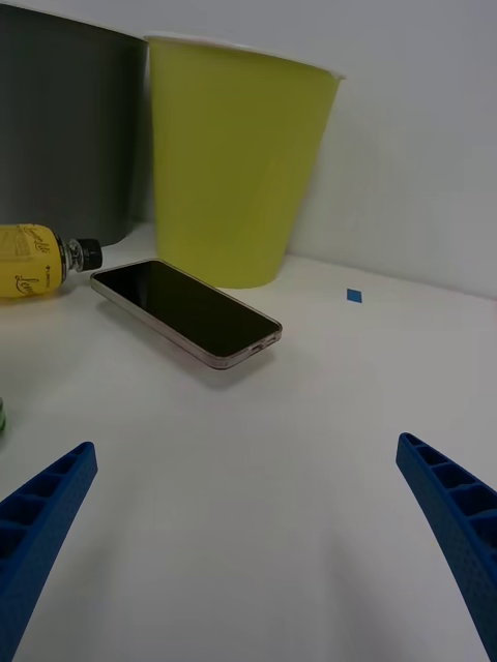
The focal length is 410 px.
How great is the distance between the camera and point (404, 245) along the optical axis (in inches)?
22.85

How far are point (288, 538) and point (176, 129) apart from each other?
14.21 inches

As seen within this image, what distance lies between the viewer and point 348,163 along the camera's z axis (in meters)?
0.540

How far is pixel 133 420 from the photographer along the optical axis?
0.869ft

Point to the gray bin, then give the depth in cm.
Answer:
(62, 124), 40.5 cm

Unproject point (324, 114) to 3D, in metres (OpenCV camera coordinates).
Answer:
(0.079, -0.221, 0.409)

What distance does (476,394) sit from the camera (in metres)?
0.365

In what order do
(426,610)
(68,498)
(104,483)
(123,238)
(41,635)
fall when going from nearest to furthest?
(68,498) → (41,635) → (426,610) → (104,483) → (123,238)

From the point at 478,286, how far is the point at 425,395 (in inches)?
12.98

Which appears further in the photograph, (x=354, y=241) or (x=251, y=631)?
(x=354, y=241)

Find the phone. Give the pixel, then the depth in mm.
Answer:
(186,309), 330 mm

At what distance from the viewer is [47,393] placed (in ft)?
0.895

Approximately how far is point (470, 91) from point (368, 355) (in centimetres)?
35.3

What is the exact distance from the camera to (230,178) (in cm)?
40.0

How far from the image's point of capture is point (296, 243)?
0.607m

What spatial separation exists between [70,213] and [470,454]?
0.462 metres

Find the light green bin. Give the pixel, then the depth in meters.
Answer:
[237, 156], 0.388 meters

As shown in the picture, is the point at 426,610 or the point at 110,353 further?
the point at 110,353

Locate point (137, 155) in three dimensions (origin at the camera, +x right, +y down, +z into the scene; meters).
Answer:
(-0.146, -0.235, 0.539)

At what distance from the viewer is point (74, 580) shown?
0.579ft
